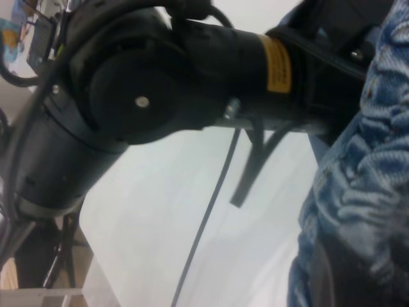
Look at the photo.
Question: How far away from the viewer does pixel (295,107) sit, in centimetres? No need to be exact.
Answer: ~23 cm

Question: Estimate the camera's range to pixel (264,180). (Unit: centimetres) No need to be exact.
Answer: ~45 cm

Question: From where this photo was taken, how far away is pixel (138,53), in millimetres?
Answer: ~186 mm

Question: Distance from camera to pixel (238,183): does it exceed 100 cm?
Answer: No

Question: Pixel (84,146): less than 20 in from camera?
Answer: Yes

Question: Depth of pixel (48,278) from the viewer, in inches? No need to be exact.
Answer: ~96 in

